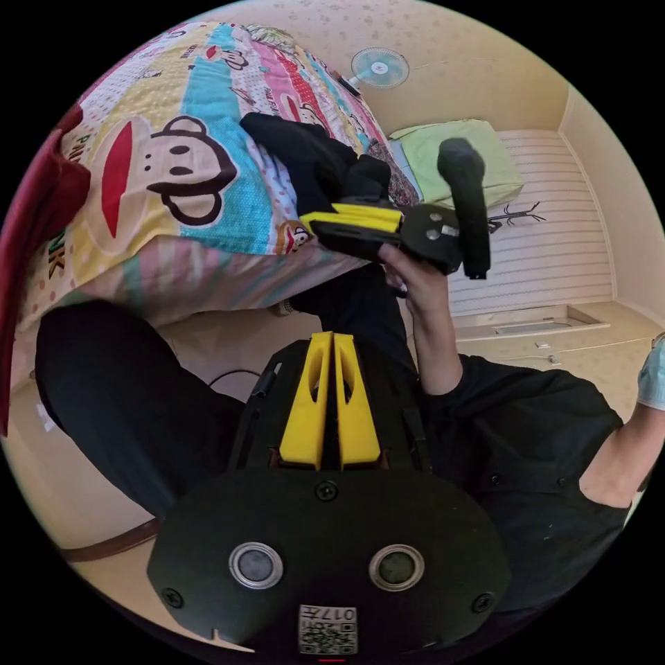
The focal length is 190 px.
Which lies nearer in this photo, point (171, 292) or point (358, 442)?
point (358, 442)

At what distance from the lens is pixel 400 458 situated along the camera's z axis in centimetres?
5.9

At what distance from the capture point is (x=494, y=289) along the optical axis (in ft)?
6.07

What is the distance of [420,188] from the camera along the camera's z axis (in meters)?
1.51

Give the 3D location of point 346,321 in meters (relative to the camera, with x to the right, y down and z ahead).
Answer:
(0.024, -0.042, 0.480)

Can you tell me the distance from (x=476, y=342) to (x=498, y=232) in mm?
1436

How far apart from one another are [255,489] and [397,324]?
466mm

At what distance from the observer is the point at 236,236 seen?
0.603 feet

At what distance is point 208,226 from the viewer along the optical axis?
0.15 m

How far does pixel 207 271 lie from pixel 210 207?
0.245 feet

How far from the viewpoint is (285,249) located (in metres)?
0.24

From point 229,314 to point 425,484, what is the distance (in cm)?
84.0

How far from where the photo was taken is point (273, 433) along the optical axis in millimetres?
66

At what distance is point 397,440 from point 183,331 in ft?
2.60

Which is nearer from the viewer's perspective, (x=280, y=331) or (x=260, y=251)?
(x=260, y=251)

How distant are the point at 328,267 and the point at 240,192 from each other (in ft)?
0.77

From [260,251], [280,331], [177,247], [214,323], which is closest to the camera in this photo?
[177,247]

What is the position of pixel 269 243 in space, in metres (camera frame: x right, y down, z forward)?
(-0.083, -0.119, 0.219)

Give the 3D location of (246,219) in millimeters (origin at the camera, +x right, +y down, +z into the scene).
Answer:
(-103, -137, 187)

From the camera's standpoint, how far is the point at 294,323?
0.99 m

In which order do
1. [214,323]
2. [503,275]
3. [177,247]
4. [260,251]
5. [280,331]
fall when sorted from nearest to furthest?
[177,247]
[260,251]
[214,323]
[280,331]
[503,275]

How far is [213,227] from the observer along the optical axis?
0.522 feet

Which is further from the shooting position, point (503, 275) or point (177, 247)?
point (503, 275)
